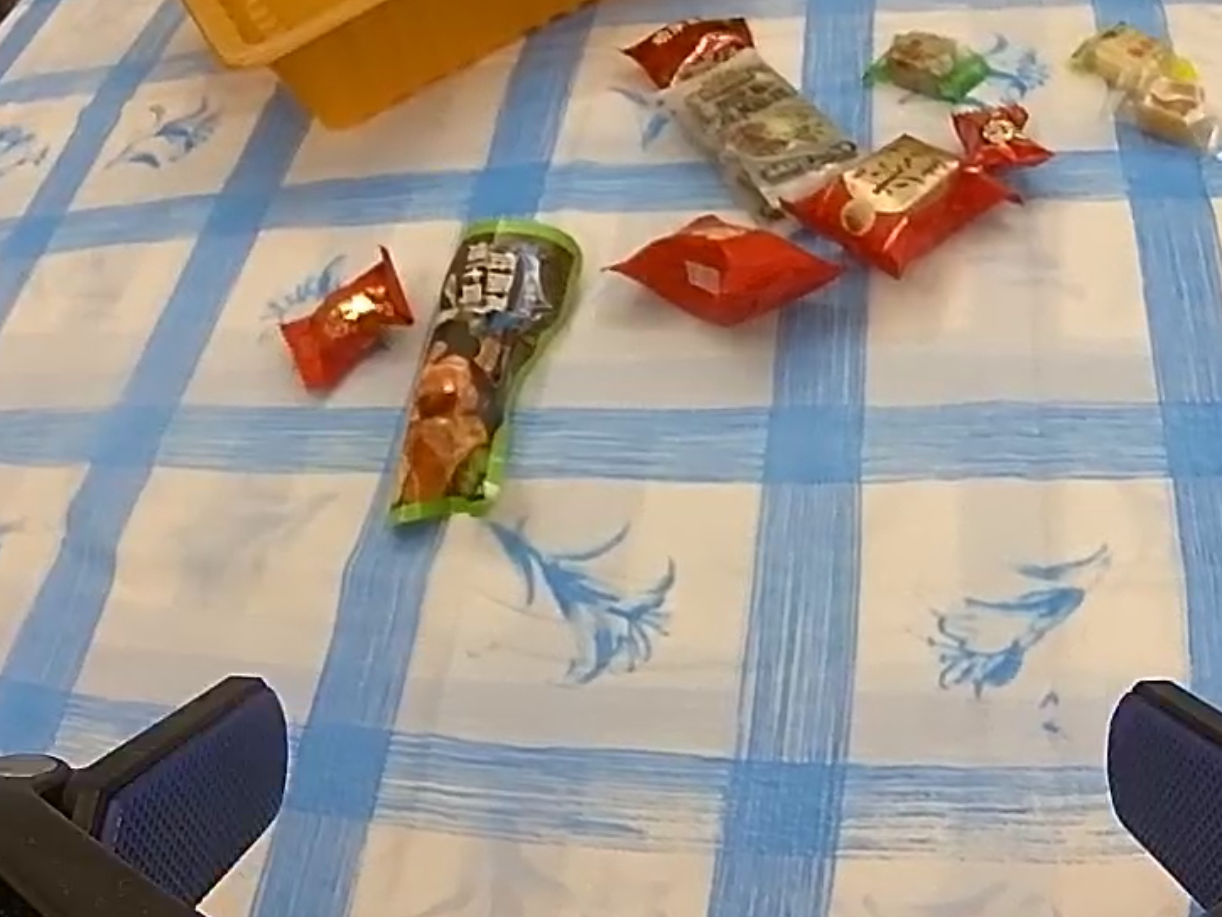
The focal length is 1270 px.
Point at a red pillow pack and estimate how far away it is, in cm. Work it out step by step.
Pixel: (728, 269)
Opposite edges: (700, 322), (748, 225)
Size in pixels = sqrt((748 - 700)^2 + (322 - 225)^2) = 108 px
Actual size: about 3.4 cm
Distance from the camera = focal length * actual size / size in pixels = 1270 * 3.4 / 108 = 40.0 cm
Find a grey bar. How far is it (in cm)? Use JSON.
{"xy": [760, 113], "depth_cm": 43.2}
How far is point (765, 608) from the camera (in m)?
0.337
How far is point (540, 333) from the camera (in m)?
0.408
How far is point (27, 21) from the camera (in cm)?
65.1
